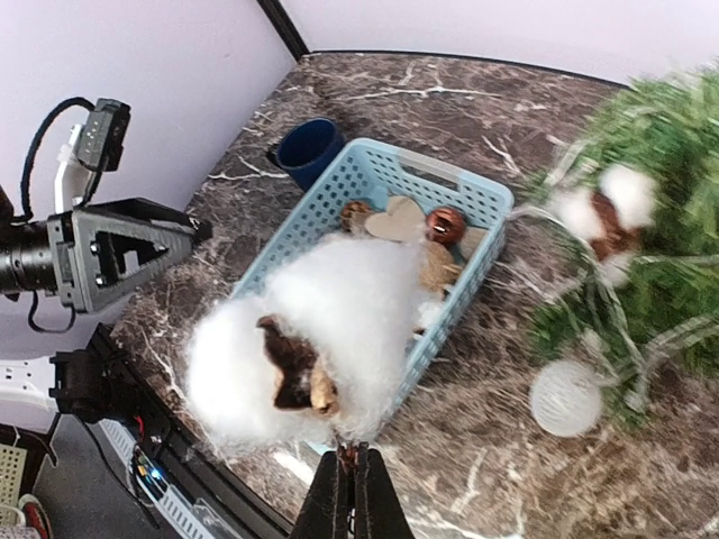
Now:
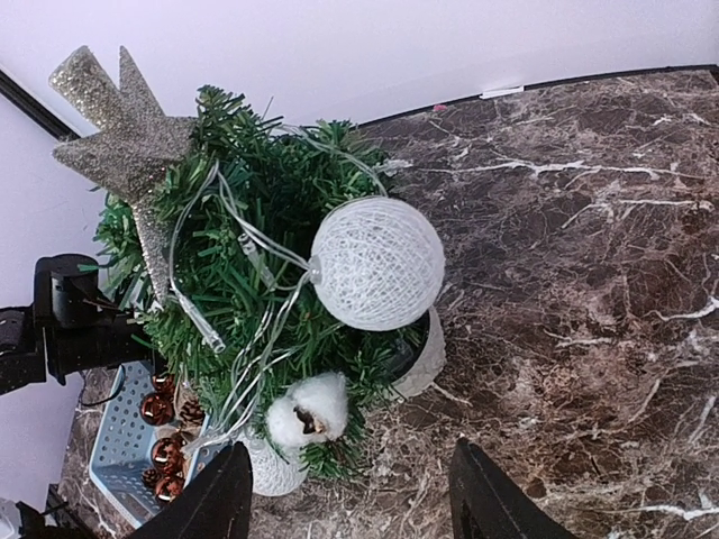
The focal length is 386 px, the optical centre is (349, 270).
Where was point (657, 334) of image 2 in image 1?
out of view
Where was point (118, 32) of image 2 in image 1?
out of view
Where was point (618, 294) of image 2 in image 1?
out of view
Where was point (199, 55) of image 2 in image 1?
out of view
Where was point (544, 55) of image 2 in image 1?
out of view
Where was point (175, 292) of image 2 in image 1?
moved
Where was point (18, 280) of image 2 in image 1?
[137, 88]
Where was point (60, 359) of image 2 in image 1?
moved
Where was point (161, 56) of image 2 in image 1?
out of view
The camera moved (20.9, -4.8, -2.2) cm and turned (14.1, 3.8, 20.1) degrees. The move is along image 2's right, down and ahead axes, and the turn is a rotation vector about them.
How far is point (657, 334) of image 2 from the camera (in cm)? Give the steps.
Match in image 1: out of view, so can't triangulate
Depth by eye ≈ 24.4 cm
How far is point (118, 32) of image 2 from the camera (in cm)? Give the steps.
Match in image 1: out of view, so can't triangulate
Depth by eye ≈ 46.5 cm
